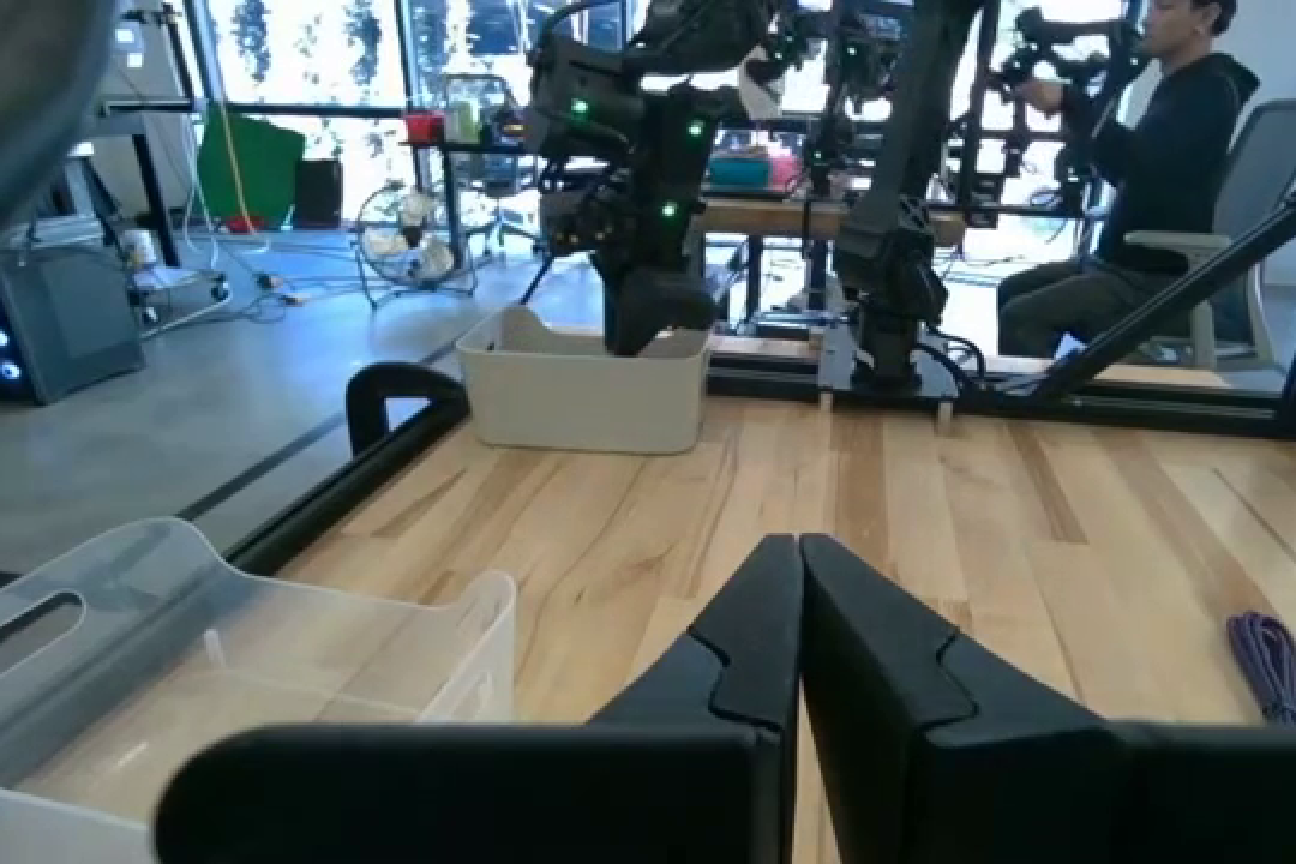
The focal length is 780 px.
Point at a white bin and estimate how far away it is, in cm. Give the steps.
Location: (562, 397)
Opposite edges: (464, 372), (704, 388)
Size in the image = sqrt((704 - 464)**2 + (388 - 372)**2) = 241 px
Real size ~ 18.6 cm
Depth = focal length * real size / size in the image = 780 * 18.6 / 241 = 60.2 cm
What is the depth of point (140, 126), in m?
3.465
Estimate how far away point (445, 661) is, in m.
0.356
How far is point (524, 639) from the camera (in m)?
0.414
